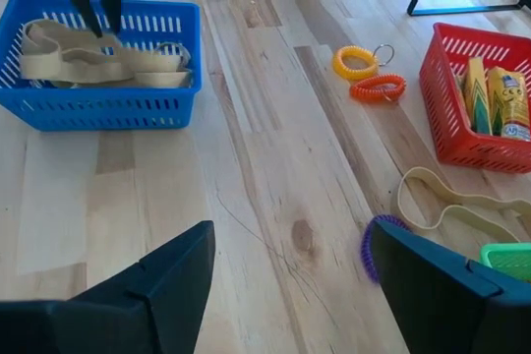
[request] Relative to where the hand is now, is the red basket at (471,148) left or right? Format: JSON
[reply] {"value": "right"}
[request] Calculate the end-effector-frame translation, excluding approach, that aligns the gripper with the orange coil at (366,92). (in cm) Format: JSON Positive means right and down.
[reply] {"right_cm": 9.0, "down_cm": -2.2}
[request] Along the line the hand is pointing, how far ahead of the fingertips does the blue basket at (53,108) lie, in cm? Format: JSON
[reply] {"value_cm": 14.3}
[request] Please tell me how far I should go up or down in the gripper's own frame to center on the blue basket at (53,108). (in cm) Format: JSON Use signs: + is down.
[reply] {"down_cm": -2.1}
